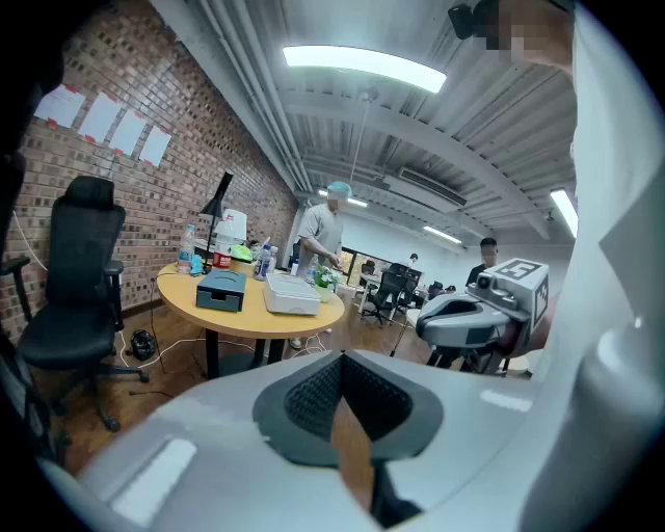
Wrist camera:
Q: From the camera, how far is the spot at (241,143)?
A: about 5.1 feet
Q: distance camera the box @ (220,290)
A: about 1.3 feet
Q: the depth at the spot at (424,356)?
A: about 6.0 feet
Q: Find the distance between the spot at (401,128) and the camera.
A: about 4.3 feet
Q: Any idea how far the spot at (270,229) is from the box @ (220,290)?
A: about 10.3 feet
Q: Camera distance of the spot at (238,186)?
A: about 6.1 feet
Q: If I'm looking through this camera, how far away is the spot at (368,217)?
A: about 12.6 feet
